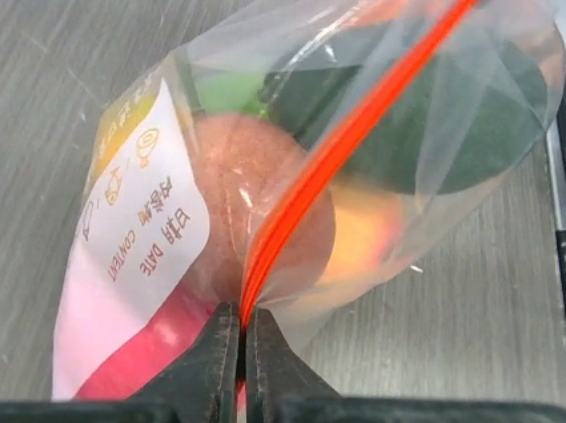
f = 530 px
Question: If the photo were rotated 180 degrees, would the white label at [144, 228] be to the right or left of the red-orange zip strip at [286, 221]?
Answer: right

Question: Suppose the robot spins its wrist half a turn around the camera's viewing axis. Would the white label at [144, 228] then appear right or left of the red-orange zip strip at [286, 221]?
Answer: right

